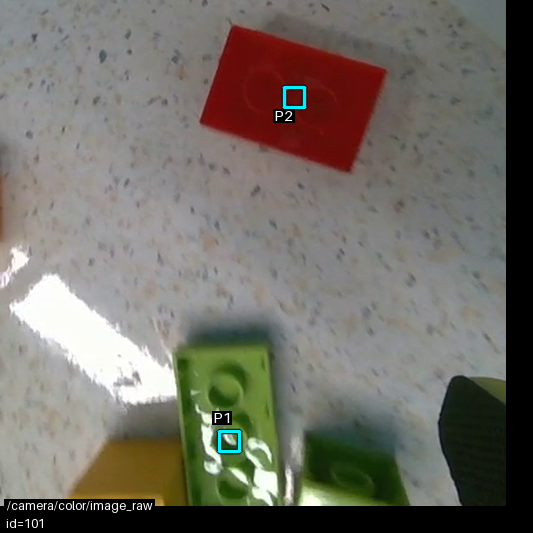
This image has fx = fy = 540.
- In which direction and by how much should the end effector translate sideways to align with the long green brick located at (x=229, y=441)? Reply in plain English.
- Measured sideways from the fingers, the position of the long green brick located at (x=229, y=441) is 12 millimeters to the right.
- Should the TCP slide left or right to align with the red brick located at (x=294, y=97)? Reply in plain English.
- Measured against the claw, the red brick located at (x=294, y=97) lies right.
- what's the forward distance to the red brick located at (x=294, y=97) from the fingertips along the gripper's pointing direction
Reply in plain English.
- The remaining forward travel before the fingers are even with the red brick located at (x=294, y=97) is 90 millimeters.
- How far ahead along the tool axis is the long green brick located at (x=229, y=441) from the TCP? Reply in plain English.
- Along the gripper's pointing direction, the long green brick located at (x=229, y=441) lies ahead of the fingertips by 59 millimeters.
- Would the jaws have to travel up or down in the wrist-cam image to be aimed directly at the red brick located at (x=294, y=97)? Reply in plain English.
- To point right at the red brick located at (x=294, y=97), the image-frame shift for the gripper is up.
